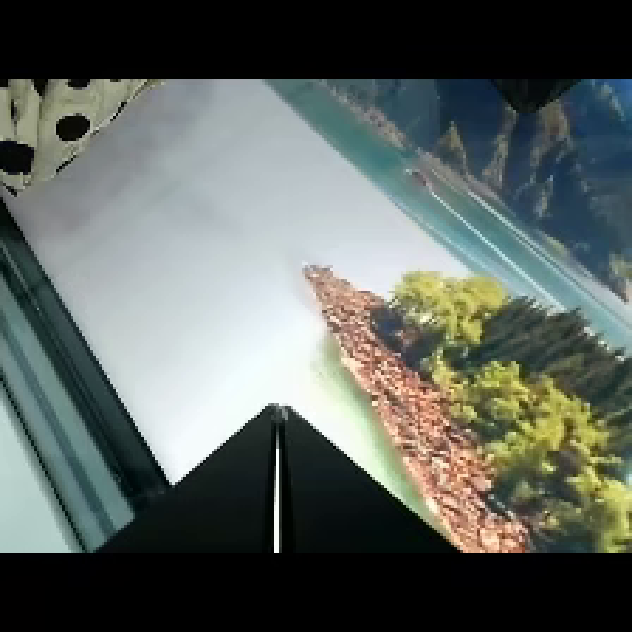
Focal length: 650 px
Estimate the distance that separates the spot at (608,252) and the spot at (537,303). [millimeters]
Around 58 mm
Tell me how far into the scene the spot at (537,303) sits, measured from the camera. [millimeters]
Around 413 mm
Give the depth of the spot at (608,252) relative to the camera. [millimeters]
Around 418 mm
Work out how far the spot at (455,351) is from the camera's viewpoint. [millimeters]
Around 408 mm
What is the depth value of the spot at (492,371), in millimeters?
Around 396 mm
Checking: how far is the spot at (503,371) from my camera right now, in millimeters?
Around 394 mm
